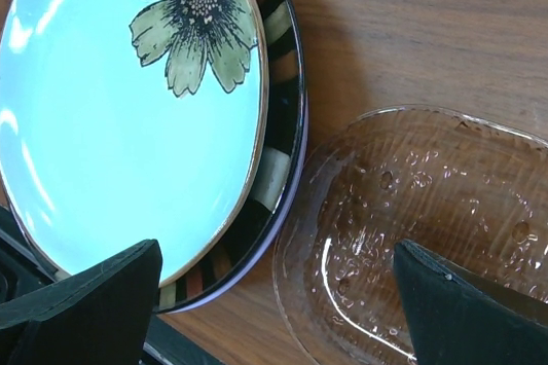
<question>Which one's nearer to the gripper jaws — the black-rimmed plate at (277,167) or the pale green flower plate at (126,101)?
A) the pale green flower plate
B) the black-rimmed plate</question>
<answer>B</answer>
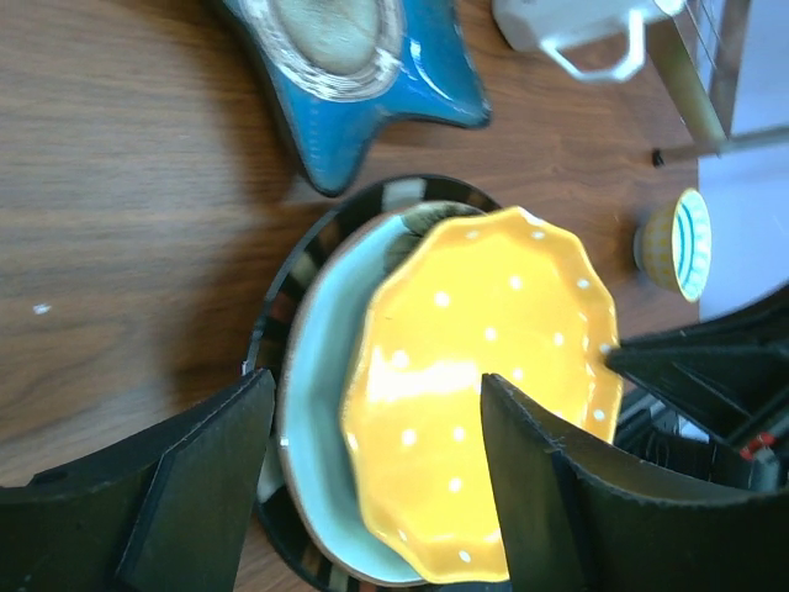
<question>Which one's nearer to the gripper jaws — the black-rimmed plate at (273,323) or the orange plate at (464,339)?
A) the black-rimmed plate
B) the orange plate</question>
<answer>A</answer>
